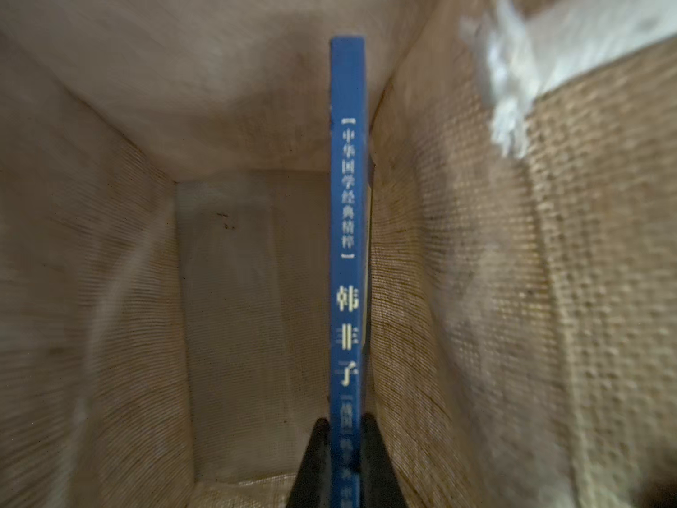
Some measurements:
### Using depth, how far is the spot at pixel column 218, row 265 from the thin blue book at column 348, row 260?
21.2 cm.

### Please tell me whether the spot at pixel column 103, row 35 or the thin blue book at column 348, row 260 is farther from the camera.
The spot at pixel column 103, row 35.

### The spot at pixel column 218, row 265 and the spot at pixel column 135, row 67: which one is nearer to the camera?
The spot at pixel column 135, row 67.

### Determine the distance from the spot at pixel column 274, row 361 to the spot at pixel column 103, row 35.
21.6 cm.

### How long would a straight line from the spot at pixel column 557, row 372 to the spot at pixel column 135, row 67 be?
16.6 cm.

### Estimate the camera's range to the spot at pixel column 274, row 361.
25.5 cm.

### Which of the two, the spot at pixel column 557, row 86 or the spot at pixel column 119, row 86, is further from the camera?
The spot at pixel column 119, row 86.

